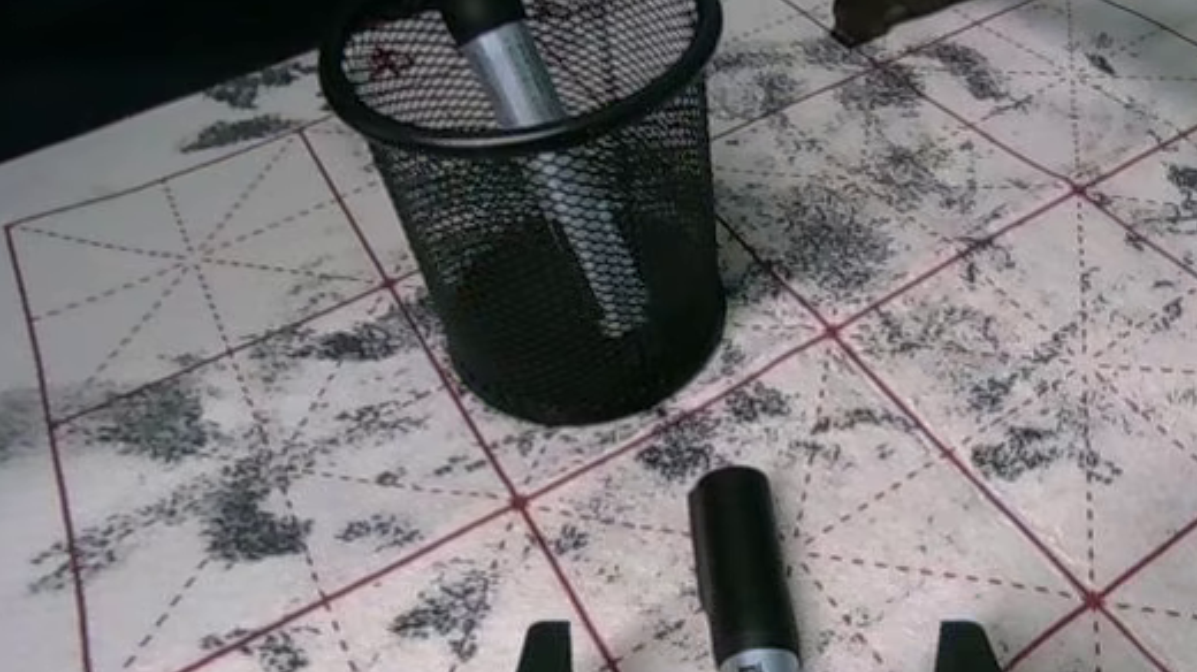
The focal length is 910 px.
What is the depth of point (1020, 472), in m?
0.230
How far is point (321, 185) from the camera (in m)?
0.321
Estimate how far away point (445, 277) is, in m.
0.214
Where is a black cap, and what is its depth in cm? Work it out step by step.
Position in the image: (730, 507)
Endpoints: (697, 572), (778, 556)
Size in the image = √((778 − 697)² + (572 − 556)²) = 83 px
Physical size ≈ 1.9 cm
Distance = focal length × physical size / size in the image = 910 × 1.9 / 83 = 20.8 cm
